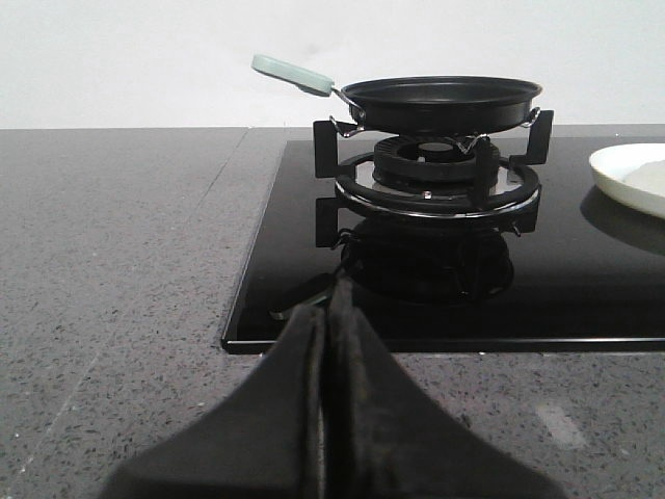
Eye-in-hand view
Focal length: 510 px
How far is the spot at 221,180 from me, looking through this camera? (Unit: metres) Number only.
0.506
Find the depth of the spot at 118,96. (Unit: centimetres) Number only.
70.2
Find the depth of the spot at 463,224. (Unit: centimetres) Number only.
38.2
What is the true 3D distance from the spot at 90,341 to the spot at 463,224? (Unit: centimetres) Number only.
25.9
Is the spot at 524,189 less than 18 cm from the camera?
No
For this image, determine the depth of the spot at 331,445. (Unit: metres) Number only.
0.093
